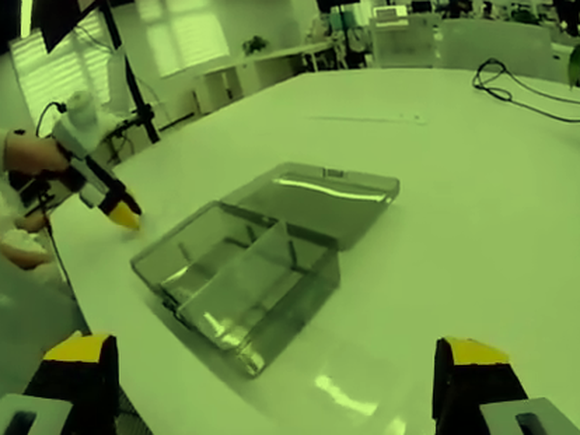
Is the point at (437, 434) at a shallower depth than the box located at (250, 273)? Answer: yes
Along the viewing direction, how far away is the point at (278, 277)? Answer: 26.1cm
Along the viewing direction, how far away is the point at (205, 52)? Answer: 461.5cm
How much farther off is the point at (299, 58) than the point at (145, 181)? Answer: 336.9cm
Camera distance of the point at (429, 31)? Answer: 153.5cm
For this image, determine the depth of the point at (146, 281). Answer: 22.7cm
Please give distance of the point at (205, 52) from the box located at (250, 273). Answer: 553.2cm
